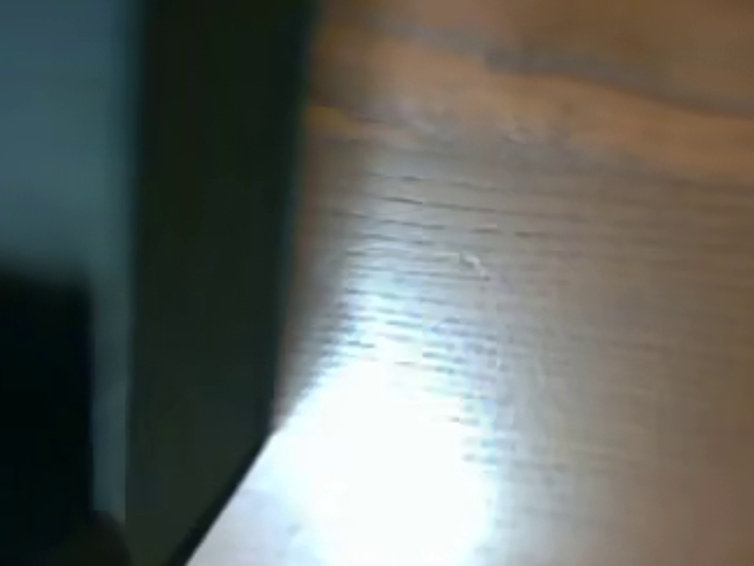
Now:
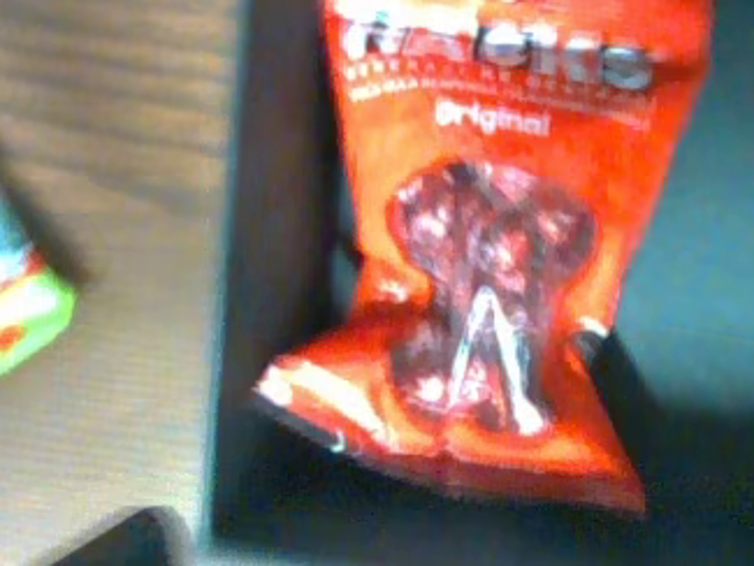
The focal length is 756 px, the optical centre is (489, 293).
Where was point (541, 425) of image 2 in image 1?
out of view
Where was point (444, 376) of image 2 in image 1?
out of view
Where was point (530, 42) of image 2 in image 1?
out of view
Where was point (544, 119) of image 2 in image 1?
out of view
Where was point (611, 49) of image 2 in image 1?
out of view
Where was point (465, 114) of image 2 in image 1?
out of view
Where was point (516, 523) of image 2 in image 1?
out of view
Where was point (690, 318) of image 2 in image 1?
[8, 181]
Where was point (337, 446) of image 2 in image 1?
out of view
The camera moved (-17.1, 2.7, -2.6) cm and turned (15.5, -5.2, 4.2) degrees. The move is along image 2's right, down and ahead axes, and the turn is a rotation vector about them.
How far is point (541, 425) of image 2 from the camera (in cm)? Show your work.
In image 1: out of view, so can't triangulate
Estimated depth ≈ 20.2 cm
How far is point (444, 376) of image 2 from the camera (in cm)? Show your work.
In image 1: out of view, so can't triangulate
Estimated depth ≈ 20.6 cm
